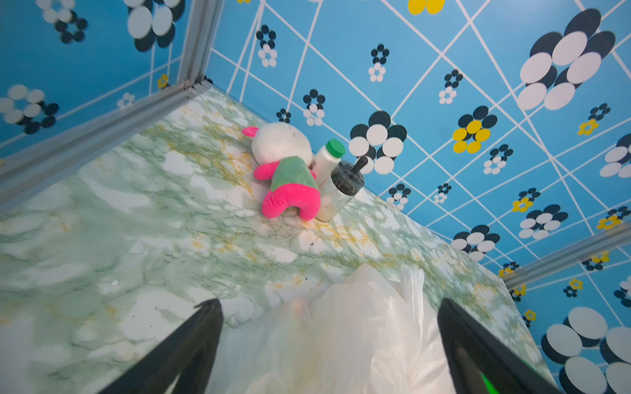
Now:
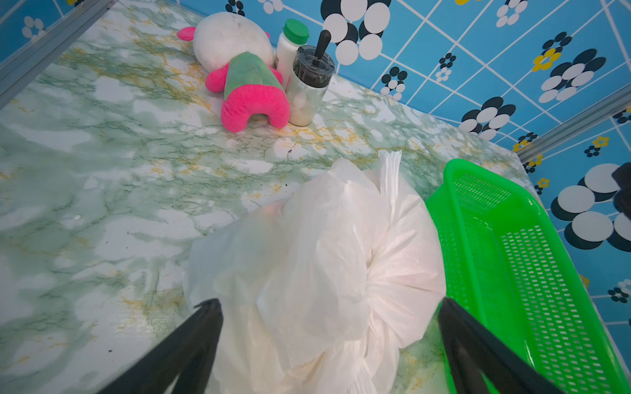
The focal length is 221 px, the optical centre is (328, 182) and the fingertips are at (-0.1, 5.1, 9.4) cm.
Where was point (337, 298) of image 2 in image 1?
out of view
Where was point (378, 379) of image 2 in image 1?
out of view
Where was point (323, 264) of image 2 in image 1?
[376, 386]
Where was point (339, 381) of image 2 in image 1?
out of view
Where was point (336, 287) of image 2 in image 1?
out of view
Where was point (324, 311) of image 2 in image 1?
out of view
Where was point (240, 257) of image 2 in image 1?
[276, 360]
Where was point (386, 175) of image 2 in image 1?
[412, 293]
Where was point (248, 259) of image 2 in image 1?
[281, 365]
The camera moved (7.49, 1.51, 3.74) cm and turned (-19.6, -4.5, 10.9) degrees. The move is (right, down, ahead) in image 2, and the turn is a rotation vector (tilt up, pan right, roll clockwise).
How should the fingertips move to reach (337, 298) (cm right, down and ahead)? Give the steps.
In image 1: out of view, so can't triangulate
Estimated depth ≈ 15.4 cm
Right of the camera ≈ 0.6 cm
Down from the camera ≈ 7.5 cm
From the fingertips = (right, down, depth) - fingertips = (0.6, 7.5, 15.4) - (-0.1, 5.1, 9.4) = (0.7, 2.4, 6.0) cm
If I closed now, would that point be between the fingertips? no
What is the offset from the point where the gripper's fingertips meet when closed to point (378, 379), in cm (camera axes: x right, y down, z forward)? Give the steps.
In image 1: out of view, so can't triangulate
Estimated depth ≈ 19.3 cm
Right of the camera ≈ 4.3 cm
Down from the camera ≈ 16.1 cm
From the fingertips = (right, down, depth) - fingertips = (4.3, 16.1, 19.3) - (-0.1, 5.1, 9.4) = (4.4, 11.0, 9.9) cm
If I closed now, would that point be between the fingertips? no
